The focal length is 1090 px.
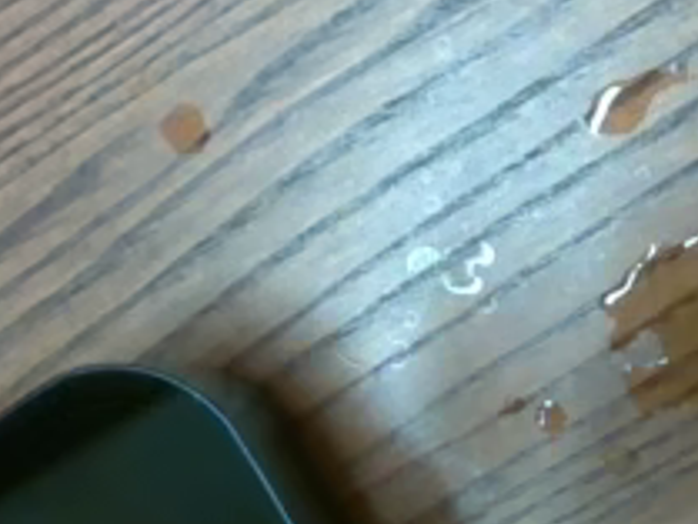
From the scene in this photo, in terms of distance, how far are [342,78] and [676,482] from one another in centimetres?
10.4

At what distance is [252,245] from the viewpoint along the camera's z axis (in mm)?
227

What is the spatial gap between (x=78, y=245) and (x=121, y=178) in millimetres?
17

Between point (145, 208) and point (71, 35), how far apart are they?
0.038 meters

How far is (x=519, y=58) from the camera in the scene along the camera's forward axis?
211mm

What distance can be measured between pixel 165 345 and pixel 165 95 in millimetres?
51

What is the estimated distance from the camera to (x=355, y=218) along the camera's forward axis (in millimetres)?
221

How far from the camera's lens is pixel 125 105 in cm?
23.2

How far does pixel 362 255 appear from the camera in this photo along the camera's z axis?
221 mm

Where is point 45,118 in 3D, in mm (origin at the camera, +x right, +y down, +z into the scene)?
(-61, -29, 237)

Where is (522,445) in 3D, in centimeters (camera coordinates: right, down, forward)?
(3.5, 3.7, 21.4)

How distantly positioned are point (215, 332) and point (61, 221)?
0.130ft

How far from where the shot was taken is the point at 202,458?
0.747 feet

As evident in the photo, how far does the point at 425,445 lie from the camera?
0.219m

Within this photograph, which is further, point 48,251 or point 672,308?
point 48,251

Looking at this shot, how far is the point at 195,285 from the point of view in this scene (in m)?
0.231

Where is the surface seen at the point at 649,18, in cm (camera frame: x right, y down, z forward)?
(5.7, -4.6, 20.5)

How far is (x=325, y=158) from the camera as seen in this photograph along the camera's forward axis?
22.2 centimetres

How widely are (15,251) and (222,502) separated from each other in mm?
69
